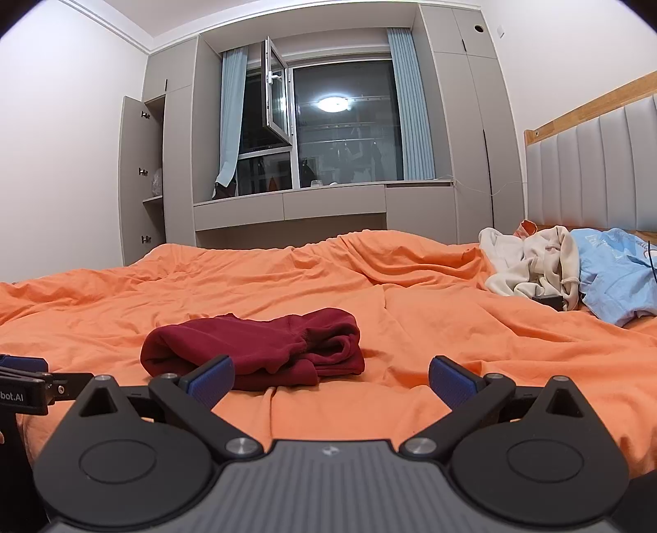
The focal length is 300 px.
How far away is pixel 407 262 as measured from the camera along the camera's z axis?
92.6cm

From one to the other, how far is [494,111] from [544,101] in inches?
19.59

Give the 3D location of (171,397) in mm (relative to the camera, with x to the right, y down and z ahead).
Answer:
(-46, 32, 73)

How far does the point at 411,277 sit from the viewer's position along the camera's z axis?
34.11 inches

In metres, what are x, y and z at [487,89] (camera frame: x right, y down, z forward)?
(1.110, -1.398, 1.642)

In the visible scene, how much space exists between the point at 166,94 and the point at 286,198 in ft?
4.718

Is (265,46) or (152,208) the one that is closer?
(265,46)

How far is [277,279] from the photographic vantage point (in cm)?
102.4

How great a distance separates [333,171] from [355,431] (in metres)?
2.702

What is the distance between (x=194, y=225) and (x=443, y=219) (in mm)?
1726

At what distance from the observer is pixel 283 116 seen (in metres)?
2.319

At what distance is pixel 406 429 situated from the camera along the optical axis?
19.6 cm

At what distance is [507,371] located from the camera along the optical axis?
0.286m

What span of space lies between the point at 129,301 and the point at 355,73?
274.4 centimetres

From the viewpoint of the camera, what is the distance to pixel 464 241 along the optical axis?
6.087ft

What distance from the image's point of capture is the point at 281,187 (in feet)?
8.674

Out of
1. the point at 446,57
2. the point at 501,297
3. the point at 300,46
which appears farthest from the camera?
the point at 300,46

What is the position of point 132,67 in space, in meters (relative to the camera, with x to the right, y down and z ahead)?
(-1.688, -1.833, 1.634)

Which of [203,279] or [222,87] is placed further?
[222,87]

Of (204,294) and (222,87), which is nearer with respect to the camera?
(204,294)

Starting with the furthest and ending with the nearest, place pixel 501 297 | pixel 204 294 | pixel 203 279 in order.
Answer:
pixel 203 279, pixel 204 294, pixel 501 297

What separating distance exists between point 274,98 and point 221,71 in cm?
73.5

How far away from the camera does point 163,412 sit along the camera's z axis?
0.076 meters
